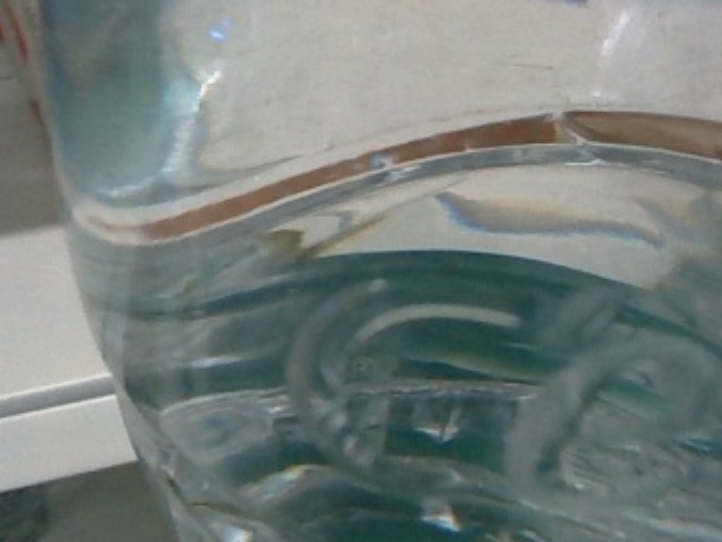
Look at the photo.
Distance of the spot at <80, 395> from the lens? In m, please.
0.325 m or so.
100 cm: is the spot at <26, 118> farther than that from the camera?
No
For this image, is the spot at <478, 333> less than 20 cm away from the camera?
Yes
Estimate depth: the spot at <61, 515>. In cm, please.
Its depth is about 67.1 cm.
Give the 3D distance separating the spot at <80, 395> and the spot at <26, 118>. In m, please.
They're about 0.306 m apart.
